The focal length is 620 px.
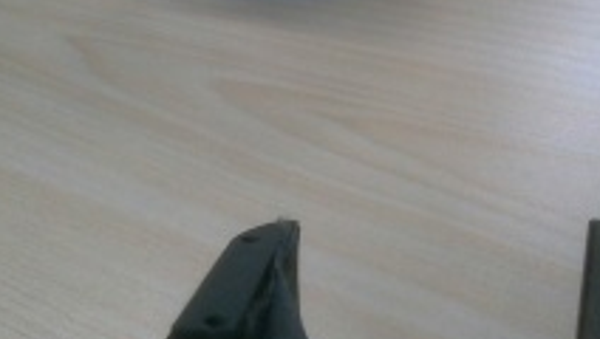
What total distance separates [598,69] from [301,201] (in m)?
0.114

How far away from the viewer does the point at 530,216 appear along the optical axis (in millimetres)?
164

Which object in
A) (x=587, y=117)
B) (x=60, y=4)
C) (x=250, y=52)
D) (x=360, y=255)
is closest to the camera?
(x=360, y=255)

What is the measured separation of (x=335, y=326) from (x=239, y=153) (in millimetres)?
77

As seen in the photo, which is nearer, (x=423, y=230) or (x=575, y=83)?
(x=423, y=230)

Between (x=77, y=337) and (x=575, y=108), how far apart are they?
0.536ft

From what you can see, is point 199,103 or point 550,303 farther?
point 199,103

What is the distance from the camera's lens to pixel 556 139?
18.4cm

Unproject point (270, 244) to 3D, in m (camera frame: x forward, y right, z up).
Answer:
(0.093, -0.004, -0.011)

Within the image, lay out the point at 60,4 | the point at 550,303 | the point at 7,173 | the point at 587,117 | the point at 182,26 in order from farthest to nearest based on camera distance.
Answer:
the point at 60,4 > the point at 182,26 > the point at 7,173 > the point at 587,117 > the point at 550,303

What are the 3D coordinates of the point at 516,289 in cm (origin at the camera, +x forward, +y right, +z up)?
(14.8, 5.5, -3.0)

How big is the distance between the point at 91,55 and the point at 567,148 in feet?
0.643

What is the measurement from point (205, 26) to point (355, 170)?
118 mm

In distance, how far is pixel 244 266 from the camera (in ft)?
0.283

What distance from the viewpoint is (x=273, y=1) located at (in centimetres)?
28.1

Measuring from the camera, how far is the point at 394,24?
0.823ft

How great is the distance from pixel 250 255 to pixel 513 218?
0.100 meters

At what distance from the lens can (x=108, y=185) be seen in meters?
0.209

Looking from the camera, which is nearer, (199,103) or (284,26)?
(199,103)

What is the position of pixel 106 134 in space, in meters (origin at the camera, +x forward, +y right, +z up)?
(0.231, -0.067, 0.012)

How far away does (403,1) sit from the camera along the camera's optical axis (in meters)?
0.262

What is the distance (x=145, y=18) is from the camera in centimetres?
29.1

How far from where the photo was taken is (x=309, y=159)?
7.86 inches
